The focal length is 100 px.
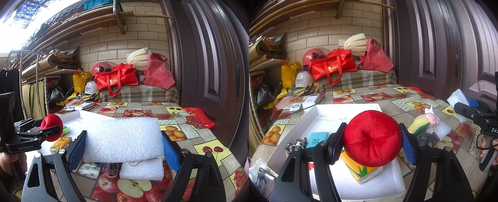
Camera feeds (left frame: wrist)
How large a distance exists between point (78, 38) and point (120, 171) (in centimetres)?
167.1

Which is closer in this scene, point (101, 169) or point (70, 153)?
point (70, 153)

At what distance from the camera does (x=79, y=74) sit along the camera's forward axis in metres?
1.019

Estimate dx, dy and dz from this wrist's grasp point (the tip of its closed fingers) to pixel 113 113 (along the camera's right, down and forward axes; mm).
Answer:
(-60, 12, 411)

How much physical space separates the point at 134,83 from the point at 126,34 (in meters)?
0.761

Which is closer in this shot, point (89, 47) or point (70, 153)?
point (70, 153)

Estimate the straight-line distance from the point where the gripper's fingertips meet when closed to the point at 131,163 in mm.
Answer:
103

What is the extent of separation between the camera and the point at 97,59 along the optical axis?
1160 millimetres

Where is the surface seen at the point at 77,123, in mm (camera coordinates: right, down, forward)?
(-216, 87, 407)

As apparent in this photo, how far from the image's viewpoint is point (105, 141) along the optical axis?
3.86 inches

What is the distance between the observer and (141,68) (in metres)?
0.914

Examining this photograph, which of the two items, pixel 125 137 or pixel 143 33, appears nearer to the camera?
pixel 125 137

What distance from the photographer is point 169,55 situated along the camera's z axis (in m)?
0.999

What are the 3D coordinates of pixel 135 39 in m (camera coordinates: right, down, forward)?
(0.154, -0.853, 1.021)

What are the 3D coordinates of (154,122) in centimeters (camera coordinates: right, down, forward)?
(3.7, 2.1, 11.0)

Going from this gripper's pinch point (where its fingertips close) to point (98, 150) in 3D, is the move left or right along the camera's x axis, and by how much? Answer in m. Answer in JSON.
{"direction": "left", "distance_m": 0.028}

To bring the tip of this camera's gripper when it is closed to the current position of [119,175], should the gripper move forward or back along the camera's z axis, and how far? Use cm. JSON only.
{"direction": "forward", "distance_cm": 3.9}

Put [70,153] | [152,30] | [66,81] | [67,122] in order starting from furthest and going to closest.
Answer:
[66,81]
[152,30]
[67,122]
[70,153]

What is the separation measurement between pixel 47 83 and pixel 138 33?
53.23 inches

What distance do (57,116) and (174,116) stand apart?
0.499 metres

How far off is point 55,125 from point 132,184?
7.97 inches

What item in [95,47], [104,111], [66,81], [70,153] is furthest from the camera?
[66,81]

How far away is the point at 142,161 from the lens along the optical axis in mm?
181

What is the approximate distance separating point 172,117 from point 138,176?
15.04 inches

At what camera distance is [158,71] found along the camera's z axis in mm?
761

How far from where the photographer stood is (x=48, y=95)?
0.950m

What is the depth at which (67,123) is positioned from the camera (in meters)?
0.402
